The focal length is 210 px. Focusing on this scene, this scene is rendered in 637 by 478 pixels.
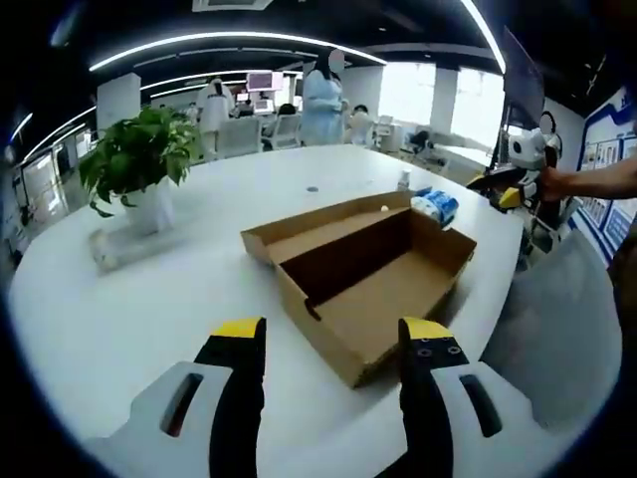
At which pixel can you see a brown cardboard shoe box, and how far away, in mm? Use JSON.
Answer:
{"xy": [388, 289], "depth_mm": 331}

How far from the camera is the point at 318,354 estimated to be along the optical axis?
0.769 feet

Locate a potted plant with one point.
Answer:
(139, 159)

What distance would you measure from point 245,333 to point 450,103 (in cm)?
541.4

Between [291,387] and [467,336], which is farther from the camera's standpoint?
[467,336]

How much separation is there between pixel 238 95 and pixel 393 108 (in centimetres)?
411.9

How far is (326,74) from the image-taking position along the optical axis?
138.3 centimetres

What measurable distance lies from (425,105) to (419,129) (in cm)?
70.3

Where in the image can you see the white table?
[149, 309]

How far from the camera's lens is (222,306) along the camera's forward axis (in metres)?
0.279

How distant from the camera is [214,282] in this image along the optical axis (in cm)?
31.5

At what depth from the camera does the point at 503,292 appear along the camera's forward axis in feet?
1.044

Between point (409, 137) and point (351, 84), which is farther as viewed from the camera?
point (351, 84)

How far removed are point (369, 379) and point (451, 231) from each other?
28.2cm

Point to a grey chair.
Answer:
[557,319]

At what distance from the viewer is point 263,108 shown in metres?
3.022

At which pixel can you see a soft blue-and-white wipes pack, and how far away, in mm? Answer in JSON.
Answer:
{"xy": [435, 205], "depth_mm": 485}

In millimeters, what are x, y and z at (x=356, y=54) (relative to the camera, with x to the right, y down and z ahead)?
(769, -4606, 4031)

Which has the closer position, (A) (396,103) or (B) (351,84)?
(A) (396,103)

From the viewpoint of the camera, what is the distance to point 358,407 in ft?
0.576

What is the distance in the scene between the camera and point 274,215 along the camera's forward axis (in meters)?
0.509

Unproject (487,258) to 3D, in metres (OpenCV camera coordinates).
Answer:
(0.395, 0.067, 0.411)
